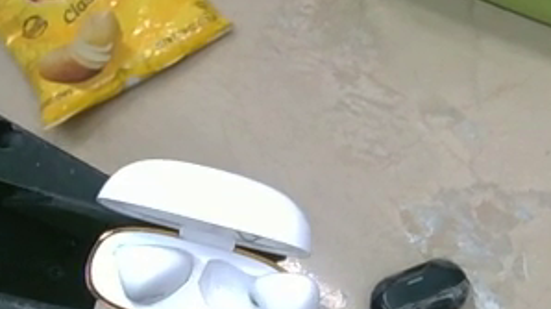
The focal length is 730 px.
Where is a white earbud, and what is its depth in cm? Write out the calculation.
Location: (152, 271)
Edges: (119, 273), (189, 273)
Size in pixels = 189 - 119 = 70 px
Real size: about 1.7 cm
Depth = focal length * real size / size in pixels = 730 * 1.7 / 70 = 17.7 cm
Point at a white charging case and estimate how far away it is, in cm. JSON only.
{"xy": [209, 213], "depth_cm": 17.0}
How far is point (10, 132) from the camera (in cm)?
19.7
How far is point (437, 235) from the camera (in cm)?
51.4
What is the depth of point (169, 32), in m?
0.582
